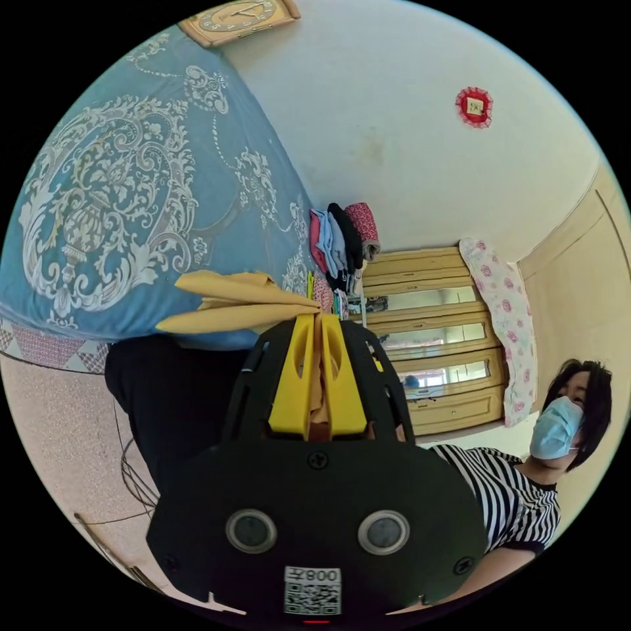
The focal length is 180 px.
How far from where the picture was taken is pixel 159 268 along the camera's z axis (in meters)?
0.241

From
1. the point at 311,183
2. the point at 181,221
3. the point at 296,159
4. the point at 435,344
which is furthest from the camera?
the point at 435,344

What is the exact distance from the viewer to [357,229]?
1.145 metres

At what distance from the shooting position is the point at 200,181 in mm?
308

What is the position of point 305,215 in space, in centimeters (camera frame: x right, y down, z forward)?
(-8.6, -71.3, 112.9)

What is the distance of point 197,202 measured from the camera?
313 millimetres

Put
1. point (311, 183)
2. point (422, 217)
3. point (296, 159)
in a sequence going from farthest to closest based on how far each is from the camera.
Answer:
point (422, 217)
point (311, 183)
point (296, 159)

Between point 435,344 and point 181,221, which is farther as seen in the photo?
point 435,344

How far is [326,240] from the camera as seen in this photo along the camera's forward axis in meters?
1.120

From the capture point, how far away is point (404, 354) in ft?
6.097

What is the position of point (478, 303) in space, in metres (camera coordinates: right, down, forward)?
(1.894, -0.215, 1.675)

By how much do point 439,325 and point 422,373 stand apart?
1.836ft

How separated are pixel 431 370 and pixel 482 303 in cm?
103.4

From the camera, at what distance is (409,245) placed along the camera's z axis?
1.940 meters

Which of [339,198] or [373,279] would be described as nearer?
[339,198]

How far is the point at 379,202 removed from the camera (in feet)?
4.261

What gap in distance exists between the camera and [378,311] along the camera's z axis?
1992 mm

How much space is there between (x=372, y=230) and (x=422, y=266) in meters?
1.133

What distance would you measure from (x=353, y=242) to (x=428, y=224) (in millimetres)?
1110

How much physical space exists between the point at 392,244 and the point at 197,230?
6.828ft

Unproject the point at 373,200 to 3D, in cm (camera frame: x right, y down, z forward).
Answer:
(44.9, -99.2, 128.2)

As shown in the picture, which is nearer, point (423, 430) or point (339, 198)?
point (339, 198)

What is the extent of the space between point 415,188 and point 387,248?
904 millimetres
